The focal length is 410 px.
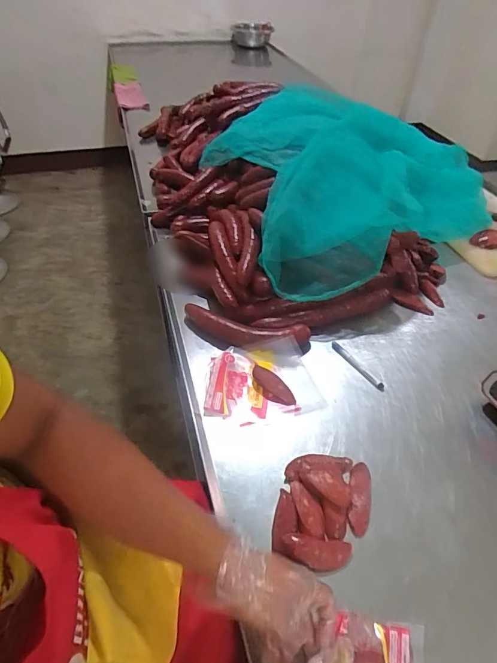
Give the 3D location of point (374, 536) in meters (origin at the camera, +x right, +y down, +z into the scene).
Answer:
(0.180, 0.293, 0.593)

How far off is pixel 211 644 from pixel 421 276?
827mm

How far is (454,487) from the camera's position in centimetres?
64.6

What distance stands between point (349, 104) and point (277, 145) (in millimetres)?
297

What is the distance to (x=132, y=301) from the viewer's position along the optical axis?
2025 mm

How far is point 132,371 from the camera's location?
172.8cm

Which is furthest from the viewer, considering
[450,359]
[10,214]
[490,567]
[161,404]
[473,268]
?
[10,214]

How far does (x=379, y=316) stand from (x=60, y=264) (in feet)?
6.000

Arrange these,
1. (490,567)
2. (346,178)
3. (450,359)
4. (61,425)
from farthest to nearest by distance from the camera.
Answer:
(346,178) > (450,359) > (490,567) > (61,425)

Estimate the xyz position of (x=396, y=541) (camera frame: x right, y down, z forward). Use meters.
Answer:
(0.210, 0.298, 0.591)

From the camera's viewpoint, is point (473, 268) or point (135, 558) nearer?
point (135, 558)

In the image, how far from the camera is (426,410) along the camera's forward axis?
74.6 cm

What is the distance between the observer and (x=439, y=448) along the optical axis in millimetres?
690

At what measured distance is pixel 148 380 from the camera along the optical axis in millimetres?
1693

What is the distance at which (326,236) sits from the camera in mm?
862

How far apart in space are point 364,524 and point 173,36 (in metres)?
2.471

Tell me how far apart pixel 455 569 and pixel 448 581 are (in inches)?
0.83

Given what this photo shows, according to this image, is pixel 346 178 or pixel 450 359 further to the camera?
pixel 346 178

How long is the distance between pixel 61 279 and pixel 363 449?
1876 mm

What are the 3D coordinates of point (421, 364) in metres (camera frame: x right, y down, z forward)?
(0.347, 0.067, 0.831)

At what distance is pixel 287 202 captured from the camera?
2.841 ft

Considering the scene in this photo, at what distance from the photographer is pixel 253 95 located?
123.3 centimetres

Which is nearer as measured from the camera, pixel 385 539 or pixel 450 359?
pixel 385 539
